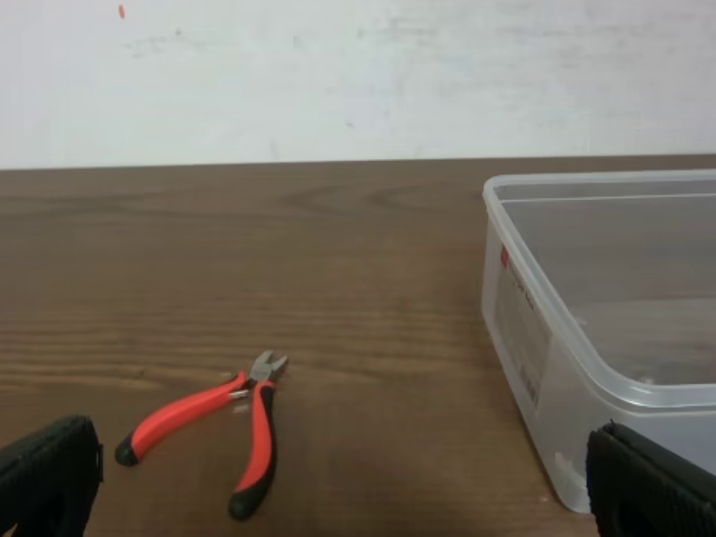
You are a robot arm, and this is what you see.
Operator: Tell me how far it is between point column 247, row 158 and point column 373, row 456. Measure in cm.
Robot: ~41.4 centimetres
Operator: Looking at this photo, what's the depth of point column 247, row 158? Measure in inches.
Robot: ~23.2 inches
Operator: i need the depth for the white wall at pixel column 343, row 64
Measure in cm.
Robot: ~53.5 centimetres
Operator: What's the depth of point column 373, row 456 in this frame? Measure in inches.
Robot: ~10.7 inches
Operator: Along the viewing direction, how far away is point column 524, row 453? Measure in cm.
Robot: ~27.4 centimetres
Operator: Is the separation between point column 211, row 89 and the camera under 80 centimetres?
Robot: Yes
